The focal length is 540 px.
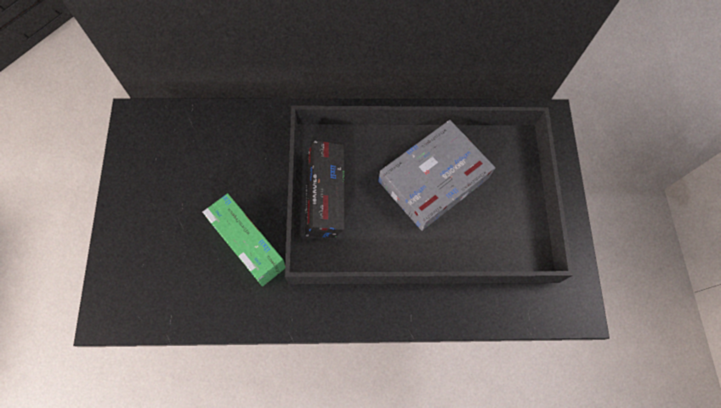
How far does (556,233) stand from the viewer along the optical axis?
1.197m

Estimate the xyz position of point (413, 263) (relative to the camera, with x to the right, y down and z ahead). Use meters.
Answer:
(0.118, 0.131, 1.202)

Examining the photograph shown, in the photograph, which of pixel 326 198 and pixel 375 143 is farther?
pixel 375 143

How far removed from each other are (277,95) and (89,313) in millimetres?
706

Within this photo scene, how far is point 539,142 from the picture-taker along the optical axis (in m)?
1.301

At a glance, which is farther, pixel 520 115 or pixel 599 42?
pixel 599 42

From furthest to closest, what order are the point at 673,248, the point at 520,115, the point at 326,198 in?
the point at 673,248 > the point at 520,115 > the point at 326,198

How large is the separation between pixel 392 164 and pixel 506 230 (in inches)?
11.89

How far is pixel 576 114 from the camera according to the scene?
6.893 feet

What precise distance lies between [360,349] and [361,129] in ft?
2.628

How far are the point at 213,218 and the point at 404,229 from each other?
1.377ft

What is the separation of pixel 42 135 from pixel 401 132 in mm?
1451

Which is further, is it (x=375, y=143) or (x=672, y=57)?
(x=672, y=57)

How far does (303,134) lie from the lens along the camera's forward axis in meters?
1.303

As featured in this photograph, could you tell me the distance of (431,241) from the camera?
4.005 ft

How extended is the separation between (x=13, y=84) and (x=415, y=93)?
5.258 feet

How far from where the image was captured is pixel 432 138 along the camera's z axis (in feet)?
4.069

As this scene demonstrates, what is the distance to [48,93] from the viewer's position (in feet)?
6.761

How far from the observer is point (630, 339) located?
180.9 centimetres

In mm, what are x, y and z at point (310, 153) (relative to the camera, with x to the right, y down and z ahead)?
(-113, -115, 1228)

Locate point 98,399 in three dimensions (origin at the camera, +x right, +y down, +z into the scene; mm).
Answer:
(-821, 611, 1694)

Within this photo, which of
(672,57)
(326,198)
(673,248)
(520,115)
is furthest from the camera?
(672,57)

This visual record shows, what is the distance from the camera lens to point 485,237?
4.029 feet
